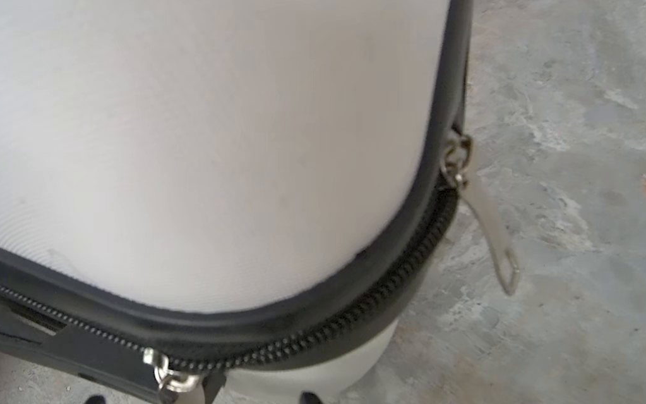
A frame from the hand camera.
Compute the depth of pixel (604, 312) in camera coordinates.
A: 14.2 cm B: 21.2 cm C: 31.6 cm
B

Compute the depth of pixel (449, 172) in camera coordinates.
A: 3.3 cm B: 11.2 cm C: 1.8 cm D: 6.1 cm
B

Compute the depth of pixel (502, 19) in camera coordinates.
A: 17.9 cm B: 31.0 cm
B

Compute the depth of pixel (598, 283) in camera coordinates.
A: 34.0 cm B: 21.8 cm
B

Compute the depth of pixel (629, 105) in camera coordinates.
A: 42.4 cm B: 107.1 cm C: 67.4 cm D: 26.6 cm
D

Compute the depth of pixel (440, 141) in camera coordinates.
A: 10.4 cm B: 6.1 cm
A

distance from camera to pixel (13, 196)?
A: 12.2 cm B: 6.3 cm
B

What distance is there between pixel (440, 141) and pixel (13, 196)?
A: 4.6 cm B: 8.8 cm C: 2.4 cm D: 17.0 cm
B

